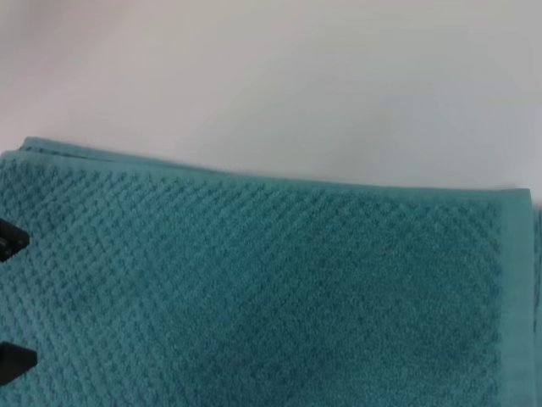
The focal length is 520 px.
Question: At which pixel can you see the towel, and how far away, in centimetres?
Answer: 296,297, 25.9 centimetres

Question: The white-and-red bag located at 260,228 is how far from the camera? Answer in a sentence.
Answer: This photo doesn't show any white-and-red bag.

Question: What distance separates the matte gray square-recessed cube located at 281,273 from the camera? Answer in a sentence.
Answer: This photo doesn't show any matte gray square-recessed cube.

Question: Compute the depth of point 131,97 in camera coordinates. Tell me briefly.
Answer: 28.9 centimetres.

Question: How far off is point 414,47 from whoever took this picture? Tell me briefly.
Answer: Close to 27.7 centimetres.

